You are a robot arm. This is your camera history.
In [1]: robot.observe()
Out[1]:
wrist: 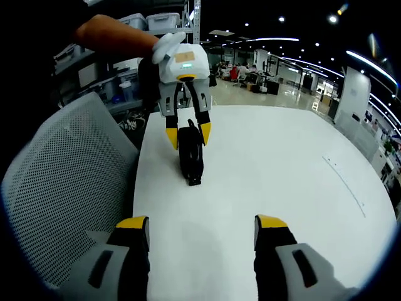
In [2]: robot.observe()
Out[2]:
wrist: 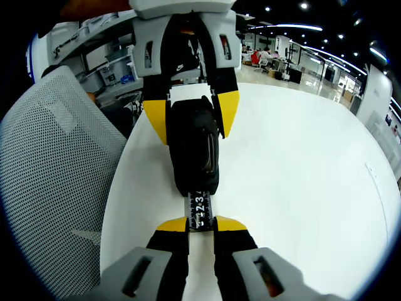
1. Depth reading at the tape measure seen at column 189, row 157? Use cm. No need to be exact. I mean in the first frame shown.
24 cm
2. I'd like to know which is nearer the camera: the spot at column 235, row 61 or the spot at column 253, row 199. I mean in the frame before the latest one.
The spot at column 253, row 199
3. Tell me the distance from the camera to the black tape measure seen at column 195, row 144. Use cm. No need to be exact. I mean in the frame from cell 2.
11 cm
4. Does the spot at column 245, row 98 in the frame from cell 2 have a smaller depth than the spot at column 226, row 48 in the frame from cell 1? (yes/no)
Yes
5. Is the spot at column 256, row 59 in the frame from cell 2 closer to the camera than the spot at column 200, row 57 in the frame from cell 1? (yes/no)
No
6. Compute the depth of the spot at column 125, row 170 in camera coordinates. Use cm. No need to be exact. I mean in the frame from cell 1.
27 cm
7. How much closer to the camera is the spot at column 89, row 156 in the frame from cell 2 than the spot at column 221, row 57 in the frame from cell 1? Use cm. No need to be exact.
466 cm
